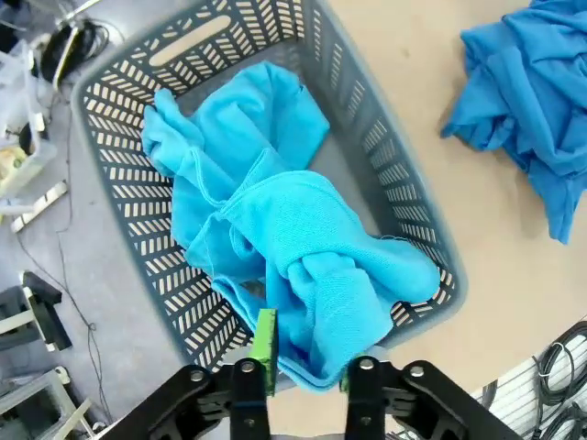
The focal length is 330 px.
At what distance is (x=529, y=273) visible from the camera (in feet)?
1.057

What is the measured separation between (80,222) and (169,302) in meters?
1.408

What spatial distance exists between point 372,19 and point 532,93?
0.625 feet

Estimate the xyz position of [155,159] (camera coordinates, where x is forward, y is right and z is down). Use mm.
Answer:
(261, -119, -52)

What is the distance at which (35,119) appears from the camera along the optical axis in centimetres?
119.4

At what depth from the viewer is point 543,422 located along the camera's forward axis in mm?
449

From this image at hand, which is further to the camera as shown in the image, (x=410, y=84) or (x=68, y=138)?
(x=68, y=138)

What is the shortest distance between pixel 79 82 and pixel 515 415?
0.831 m

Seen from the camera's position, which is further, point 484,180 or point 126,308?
point 126,308

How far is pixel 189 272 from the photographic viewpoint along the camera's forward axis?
303 millimetres

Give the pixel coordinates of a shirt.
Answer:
[266,229]

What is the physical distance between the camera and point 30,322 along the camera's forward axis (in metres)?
1.416

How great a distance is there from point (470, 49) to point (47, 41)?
199.9cm

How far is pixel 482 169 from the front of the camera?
0.320 meters

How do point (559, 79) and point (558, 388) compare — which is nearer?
point (559, 79)

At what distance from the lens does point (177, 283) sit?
27.4 centimetres

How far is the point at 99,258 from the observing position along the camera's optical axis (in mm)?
1325

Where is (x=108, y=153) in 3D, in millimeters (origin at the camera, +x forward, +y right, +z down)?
(251, -161, -58)
